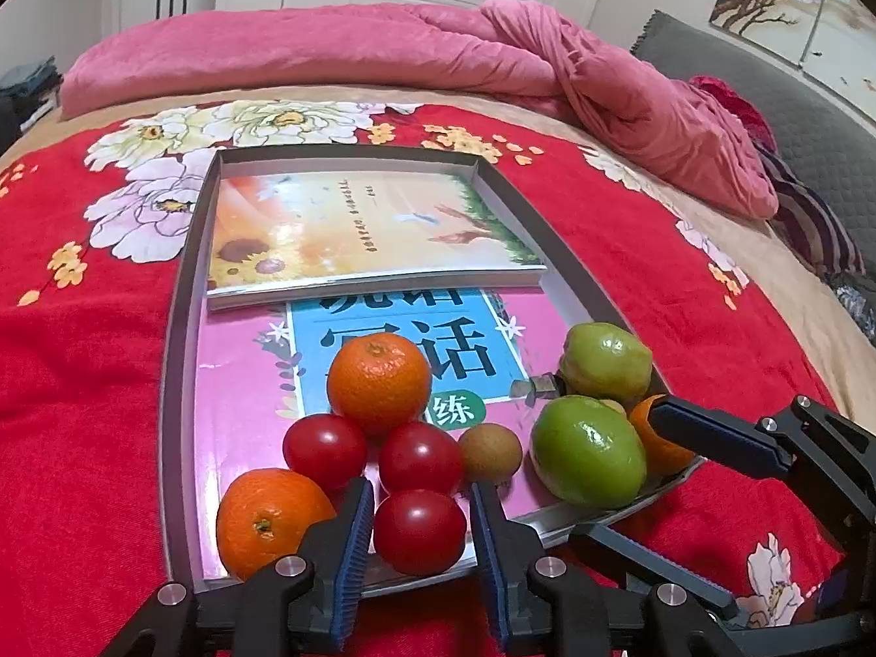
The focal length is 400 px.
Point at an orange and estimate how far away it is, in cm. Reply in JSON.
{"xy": [379, 384], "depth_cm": 14.4}
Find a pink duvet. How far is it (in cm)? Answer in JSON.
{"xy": [369, 51], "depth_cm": 47.0}
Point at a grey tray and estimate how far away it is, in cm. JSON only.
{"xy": [180, 358], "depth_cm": 14.5}
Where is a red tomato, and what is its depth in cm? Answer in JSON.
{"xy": [419, 530], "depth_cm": 10.5}
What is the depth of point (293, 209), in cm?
23.6
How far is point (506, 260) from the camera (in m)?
0.240
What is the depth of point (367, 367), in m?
0.144
